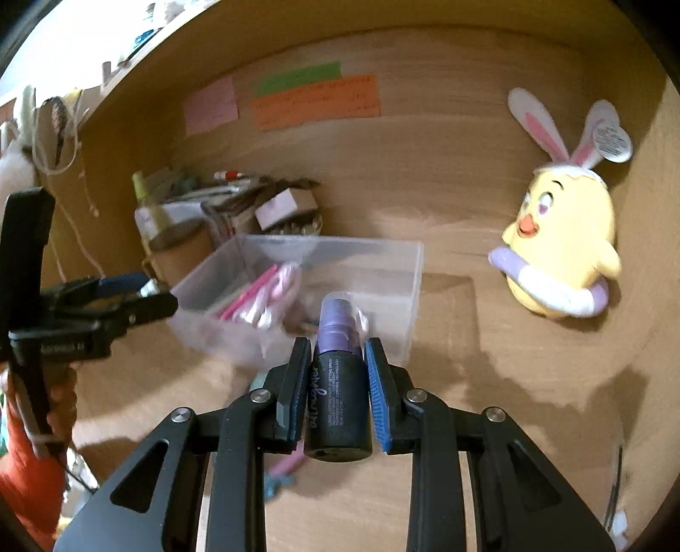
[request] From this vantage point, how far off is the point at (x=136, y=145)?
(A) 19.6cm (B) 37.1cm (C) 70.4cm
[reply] (B) 37.1cm
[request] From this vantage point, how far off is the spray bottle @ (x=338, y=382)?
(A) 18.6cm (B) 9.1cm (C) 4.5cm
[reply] (B) 9.1cm
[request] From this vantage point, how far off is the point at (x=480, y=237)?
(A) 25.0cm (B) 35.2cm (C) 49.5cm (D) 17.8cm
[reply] (B) 35.2cm
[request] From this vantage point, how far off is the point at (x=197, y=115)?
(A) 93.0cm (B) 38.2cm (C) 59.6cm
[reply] (B) 38.2cm
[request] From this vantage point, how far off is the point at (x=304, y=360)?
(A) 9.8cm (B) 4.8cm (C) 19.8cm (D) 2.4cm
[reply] (A) 9.8cm
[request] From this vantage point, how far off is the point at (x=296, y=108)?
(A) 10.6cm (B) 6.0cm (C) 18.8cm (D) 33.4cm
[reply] (D) 33.4cm
